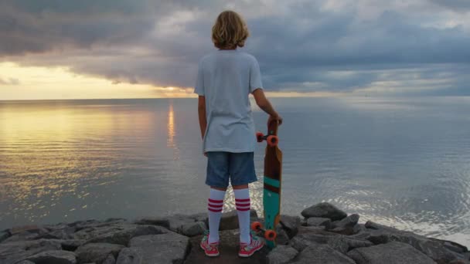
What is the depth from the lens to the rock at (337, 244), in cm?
531.2
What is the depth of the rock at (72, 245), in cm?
568.8
